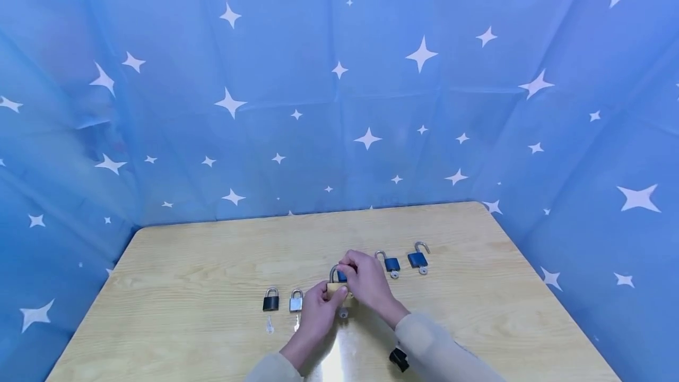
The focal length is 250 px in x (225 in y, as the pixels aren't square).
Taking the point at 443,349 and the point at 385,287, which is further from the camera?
the point at 385,287

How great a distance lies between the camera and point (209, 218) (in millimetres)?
698

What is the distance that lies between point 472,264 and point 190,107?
2.335 feet

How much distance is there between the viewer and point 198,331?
0.49 m

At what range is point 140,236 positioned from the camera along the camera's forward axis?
0.67 metres

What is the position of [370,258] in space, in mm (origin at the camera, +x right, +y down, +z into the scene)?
(69, 136, 453)

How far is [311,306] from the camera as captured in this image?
0.43 meters

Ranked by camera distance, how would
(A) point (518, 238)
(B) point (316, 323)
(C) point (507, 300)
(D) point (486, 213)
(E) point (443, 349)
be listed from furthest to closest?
(D) point (486, 213) > (A) point (518, 238) > (C) point (507, 300) > (B) point (316, 323) > (E) point (443, 349)

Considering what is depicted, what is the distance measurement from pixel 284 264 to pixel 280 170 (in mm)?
254

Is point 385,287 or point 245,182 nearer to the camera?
point 385,287

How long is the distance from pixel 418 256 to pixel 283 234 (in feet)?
1.15

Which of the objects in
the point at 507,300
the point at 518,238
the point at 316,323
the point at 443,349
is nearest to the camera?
the point at 443,349

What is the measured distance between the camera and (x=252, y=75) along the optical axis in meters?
0.46

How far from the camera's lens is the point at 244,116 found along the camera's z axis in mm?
507

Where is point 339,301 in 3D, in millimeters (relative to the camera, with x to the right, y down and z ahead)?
(12, 220, 447)

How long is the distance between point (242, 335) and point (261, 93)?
517 millimetres

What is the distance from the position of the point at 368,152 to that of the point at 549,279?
0.52 metres

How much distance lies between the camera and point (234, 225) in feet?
2.32

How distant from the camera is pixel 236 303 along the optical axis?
53.2 cm

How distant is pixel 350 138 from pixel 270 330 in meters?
0.47

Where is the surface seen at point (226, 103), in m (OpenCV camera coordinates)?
(-0.204, -0.186, 0.481)

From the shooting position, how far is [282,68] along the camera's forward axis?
457 mm
